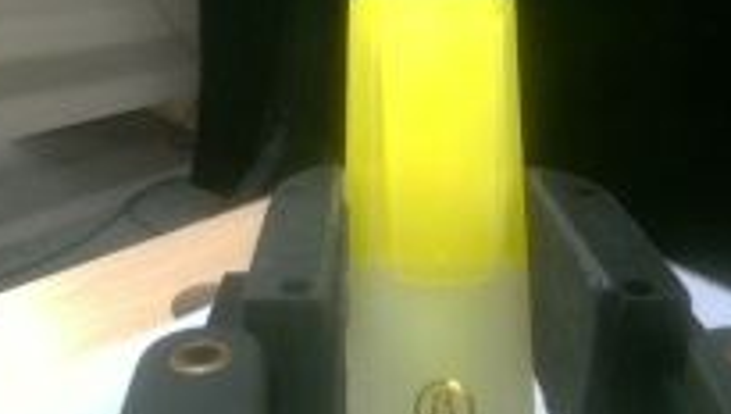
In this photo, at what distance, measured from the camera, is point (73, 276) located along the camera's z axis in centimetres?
46.4

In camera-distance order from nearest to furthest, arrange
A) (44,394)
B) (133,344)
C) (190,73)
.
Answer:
(44,394), (133,344), (190,73)

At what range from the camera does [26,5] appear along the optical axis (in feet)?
4.718

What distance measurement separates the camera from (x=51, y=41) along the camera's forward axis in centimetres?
150.4

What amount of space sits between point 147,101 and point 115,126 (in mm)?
448

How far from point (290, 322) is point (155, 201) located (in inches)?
71.59

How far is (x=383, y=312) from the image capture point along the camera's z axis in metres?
0.083

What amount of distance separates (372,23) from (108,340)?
0.373 meters

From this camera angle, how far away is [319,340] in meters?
0.073

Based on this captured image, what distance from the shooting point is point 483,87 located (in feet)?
0.284

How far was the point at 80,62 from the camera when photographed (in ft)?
5.174

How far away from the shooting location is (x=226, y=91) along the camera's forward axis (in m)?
1.653

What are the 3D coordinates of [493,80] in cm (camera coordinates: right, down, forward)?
(1.4, -1.4, 8.7)

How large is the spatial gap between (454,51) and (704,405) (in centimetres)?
4.4

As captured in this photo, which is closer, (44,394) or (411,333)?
(411,333)

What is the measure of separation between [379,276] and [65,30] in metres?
1.600

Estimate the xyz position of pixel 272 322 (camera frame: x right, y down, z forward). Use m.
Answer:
(-0.009, 0.011, 0.073)

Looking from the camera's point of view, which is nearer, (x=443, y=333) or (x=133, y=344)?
(x=443, y=333)

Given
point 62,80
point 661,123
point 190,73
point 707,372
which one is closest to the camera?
point 707,372

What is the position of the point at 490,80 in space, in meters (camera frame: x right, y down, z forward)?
(0.014, -0.014, 0.087)

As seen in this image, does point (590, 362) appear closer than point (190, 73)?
Yes

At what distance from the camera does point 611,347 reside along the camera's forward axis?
0.241ft

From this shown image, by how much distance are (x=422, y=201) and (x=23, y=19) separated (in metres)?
1.550
